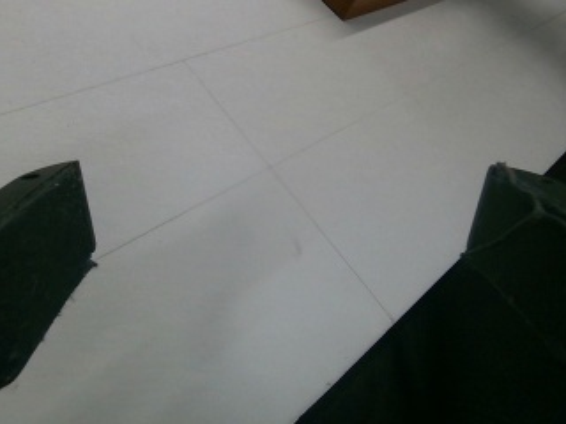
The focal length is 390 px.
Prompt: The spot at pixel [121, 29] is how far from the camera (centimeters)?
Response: Measured from the camera, the spot at pixel [121, 29] is 23.5cm away.

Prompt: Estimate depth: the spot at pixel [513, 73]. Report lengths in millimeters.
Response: The range from the camera to the spot at pixel [513, 73] is 369mm.

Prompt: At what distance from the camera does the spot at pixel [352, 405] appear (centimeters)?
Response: The spot at pixel [352, 405] is at a depth of 17.7cm.

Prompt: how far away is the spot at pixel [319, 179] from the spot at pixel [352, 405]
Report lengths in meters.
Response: The straight-line distance between the spot at pixel [352, 405] and the spot at pixel [319, 179] is 0.121m.

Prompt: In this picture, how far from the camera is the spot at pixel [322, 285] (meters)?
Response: The range from the camera to the spot at pixel [322, 285] is 0.199m.

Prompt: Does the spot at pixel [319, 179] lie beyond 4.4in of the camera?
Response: Yes

